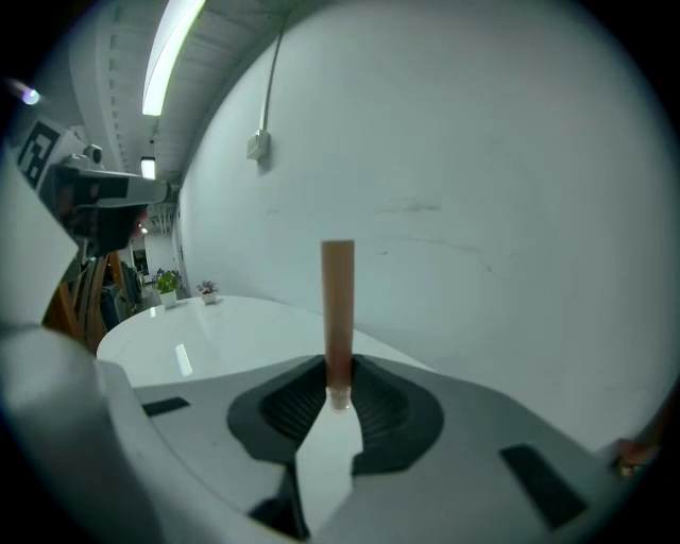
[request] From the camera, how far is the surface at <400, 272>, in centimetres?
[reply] 30.5 centimetres
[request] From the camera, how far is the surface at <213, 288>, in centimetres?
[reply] 53.9 centimetres
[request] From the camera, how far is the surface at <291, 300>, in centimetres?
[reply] 51.4 centimetres
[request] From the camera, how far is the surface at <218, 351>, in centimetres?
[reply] 27.5 centimetres
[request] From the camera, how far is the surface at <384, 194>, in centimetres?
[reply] 29.1 centimetres
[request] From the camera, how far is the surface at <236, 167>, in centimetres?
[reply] 60.0 centimetres
